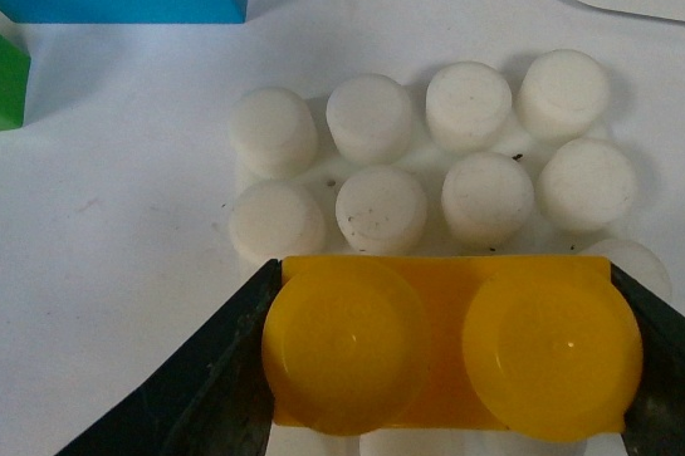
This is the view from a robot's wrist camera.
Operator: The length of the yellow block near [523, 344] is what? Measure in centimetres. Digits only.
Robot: 5.6
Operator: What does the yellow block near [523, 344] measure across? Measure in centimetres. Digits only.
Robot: 2.9
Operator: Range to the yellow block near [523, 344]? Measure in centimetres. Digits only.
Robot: 7.1
